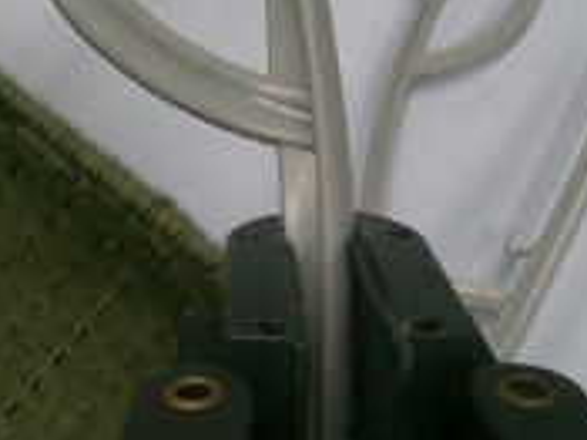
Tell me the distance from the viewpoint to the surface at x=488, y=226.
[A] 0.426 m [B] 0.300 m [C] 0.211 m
[B]
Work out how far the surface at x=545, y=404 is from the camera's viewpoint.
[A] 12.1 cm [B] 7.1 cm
[B]
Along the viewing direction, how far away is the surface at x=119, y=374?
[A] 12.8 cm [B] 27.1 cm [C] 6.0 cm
[B]
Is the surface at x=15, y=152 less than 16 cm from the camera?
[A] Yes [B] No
[B]
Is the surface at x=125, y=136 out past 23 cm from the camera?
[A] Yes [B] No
[A]
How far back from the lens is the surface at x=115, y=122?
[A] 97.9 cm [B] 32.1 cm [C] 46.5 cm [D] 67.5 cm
[B]
